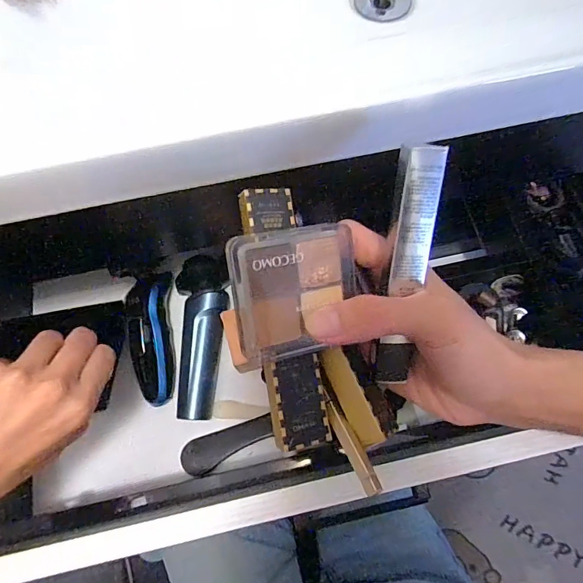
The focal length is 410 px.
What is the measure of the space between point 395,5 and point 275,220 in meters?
0.379

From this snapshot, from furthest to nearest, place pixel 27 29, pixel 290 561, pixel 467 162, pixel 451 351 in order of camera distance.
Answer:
1. pixel 290 561
2. pixel 467 162
3. pixel 27 29
4. pixel 451 351

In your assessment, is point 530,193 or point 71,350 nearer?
point 71,350

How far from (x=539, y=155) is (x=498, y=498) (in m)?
0.745

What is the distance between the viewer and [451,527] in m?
0.862

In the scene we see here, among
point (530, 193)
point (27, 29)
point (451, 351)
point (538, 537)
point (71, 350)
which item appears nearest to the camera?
point (451, 351)

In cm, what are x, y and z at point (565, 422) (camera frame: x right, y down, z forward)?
(14.3, 6.8, 21.6)

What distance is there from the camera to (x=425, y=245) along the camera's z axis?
0.198 metres

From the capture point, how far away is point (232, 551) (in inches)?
21.76

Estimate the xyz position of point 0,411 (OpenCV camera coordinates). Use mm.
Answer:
(-165, 68, 234)

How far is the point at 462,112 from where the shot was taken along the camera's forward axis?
0.761ft

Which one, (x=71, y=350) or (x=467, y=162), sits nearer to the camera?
(x=71, y=350)

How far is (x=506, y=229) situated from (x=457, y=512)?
67.2cm

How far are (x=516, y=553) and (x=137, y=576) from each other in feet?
2.499

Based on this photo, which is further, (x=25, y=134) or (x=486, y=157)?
(x=486, y=157)

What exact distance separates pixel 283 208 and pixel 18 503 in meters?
0.367

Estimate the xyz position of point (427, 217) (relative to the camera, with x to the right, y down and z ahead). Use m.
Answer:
(0.064, -0.035, 0.193)

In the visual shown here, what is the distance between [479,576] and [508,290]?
0.705 m

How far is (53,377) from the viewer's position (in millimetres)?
249

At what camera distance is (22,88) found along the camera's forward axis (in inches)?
12.62

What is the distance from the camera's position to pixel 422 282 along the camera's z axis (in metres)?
0.205

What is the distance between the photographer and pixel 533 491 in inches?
34.59

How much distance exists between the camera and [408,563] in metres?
0.556
